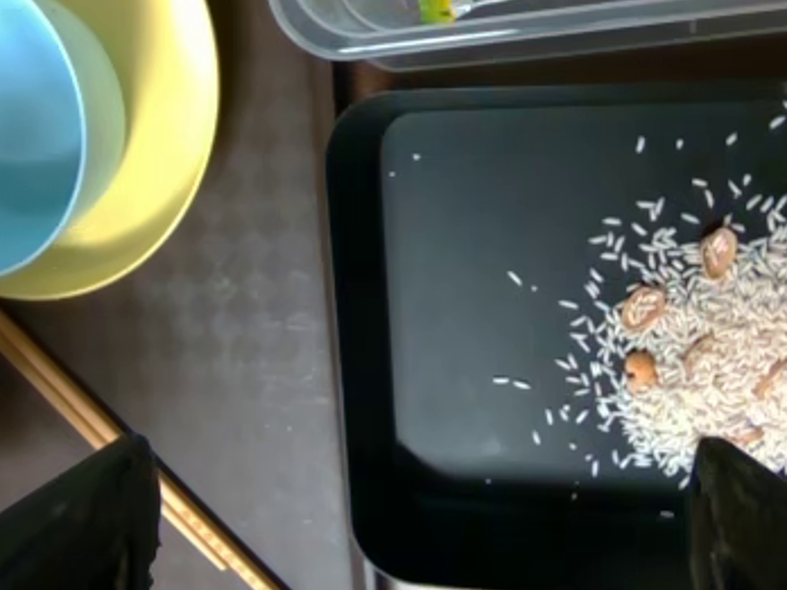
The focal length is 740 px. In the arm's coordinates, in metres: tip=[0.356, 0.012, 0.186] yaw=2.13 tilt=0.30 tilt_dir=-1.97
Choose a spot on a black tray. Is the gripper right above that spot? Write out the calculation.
Black tray: pixel (478, 177)
Where the gripper would land: (504, 230)
Error right in the image: about -0.011 m
Error up in the image: about 0.021 m
Image right, in the arm's axes = (cos(yaw), sin(yaw)) = (cos(2.13), sin(2.13)) = (-0.531, 0.848)
Image up, in the arm's axes = (-sin(yaw), cos(yaw)) = (-0.848, -0.531)
Move = error right * image right + error up * image up = -0.011 * (-0.531, 0.848) + 0.021 * (-0.848, -0.531) = (-0.012, -0.020) m
New position = tip + move = (0.356, 0.012) + (-0.012, -0.020) = (0.344, -0.008) m
Length of the move = sqrt((-0.012)^2 + (-0.020)^2) = 0.023 m
Lined up (within 0.02 m)? 0.023 >= 0.02, so no
